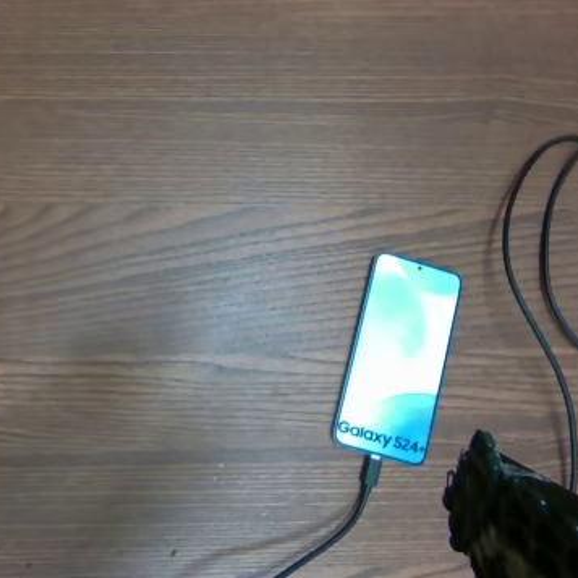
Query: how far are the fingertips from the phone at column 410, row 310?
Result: 36.4cm
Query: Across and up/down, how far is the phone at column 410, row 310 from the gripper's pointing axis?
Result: 15.7cm right, 13.0cm down
